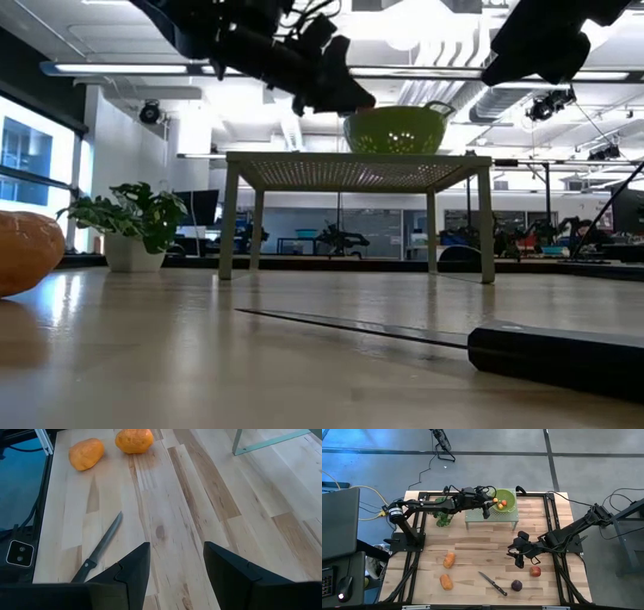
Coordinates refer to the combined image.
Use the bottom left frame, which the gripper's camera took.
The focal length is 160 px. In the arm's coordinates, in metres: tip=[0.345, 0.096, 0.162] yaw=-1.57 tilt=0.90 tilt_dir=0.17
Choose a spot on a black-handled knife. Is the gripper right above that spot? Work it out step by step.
Black-handled knife: pixel (98, 549)
Going straight down, the gripper lands at: (193, 584)
Offset right in the picture ≈ -0.169 m
Offset up in the picture ≈ 0.062 m
Picture right, in the arm's axes = (cos(yaw), sin(yaw)) = (cos(-1.57), sin(-1.57)) = (0.001, -1.000)
Picture up, in the arm's axes = (-sin(yaw), cos(yaw)) = (1.000, 0.001)
Move = offset right × picture right + offset up × picture up = -0.169 × (0.001, -1.000) + 0.062 × (1.000, 0.001) = (0.062, 0.169) m
Target = tip + move = (0.345, 0.096) + (0.062, 0.169) = (0.407, 0.265) m
Length of the move = √(0.062² + 0.169²) = 0.180 m
Lined up (within 0.02 m)? 0.180 ≥ 0.02, so no
